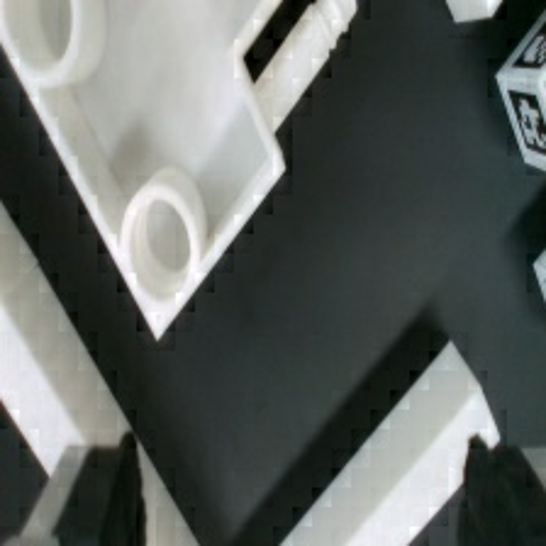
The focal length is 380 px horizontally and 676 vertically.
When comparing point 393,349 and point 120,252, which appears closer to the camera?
point 120,252

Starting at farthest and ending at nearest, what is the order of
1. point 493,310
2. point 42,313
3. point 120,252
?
1. point 493,310
2. point 42,313
3. point 120,252

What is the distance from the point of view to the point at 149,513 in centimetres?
20.0

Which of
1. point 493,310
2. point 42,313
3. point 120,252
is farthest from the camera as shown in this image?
point 493,310

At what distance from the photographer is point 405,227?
195 mm

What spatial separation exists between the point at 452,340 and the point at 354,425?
58 mm

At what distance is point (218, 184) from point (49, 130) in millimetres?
70

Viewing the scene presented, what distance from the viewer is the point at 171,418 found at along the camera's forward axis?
208 mm

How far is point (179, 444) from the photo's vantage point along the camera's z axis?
0.211 metres

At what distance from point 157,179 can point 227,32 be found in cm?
4.9

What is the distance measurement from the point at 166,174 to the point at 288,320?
0.073 metres

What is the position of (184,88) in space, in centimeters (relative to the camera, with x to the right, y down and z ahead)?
(-4.3, -4.7, 17.7)

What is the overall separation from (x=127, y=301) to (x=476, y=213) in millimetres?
178

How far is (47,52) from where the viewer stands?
16.7 centimetres

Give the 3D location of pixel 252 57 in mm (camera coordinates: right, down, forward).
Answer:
(-11, -55, 178)

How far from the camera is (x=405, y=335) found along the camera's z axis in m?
0.205

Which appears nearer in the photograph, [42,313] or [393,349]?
[42,313]

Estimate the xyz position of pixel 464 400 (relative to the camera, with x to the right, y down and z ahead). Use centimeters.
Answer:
(8.8, 3.5, 18.3)

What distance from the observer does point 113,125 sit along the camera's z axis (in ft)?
0.587

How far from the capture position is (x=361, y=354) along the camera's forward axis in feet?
0.676

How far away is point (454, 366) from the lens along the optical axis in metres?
0.196

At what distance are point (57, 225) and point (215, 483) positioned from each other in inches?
4.38

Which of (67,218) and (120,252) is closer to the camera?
(120,252)
